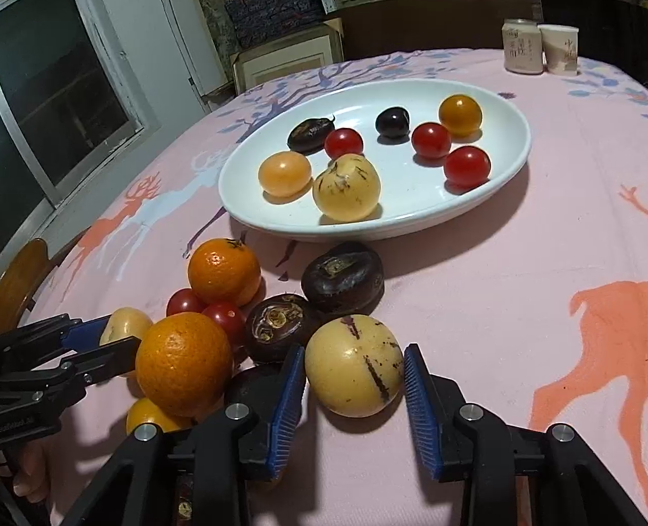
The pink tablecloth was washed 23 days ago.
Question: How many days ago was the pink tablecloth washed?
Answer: The pink tablecloth was washed 23 days ago.

Question: From this vantage point, how far off is the streaked pale fruit at column 354, row 366? No need to be exact.
Answer: Roughly 11 centimetres.

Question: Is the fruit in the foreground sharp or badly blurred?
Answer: Fairly sharp

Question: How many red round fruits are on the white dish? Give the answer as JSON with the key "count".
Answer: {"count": 3}

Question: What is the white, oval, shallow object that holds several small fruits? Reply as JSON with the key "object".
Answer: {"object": "plate"}

